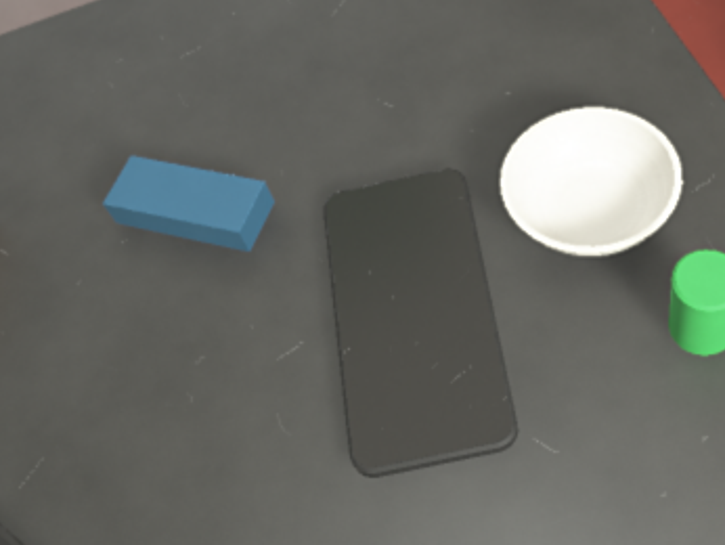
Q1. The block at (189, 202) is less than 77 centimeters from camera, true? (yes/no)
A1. yes

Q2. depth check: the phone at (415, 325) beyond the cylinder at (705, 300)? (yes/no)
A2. yes

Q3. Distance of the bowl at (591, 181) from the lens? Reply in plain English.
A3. Seen from the camera, the bowl at (591, 181) lies at a depth of 49 centimeters.

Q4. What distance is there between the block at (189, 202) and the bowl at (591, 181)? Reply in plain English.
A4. Between the block at (189, 202) and the bowl at (591, 181), the distance is 20 centimeters.

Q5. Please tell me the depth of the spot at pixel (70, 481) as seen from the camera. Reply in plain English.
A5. The spot at pixel (70, 481) sits 47 centimeters from the camera.

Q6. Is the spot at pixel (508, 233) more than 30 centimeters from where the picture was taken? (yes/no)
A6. yes

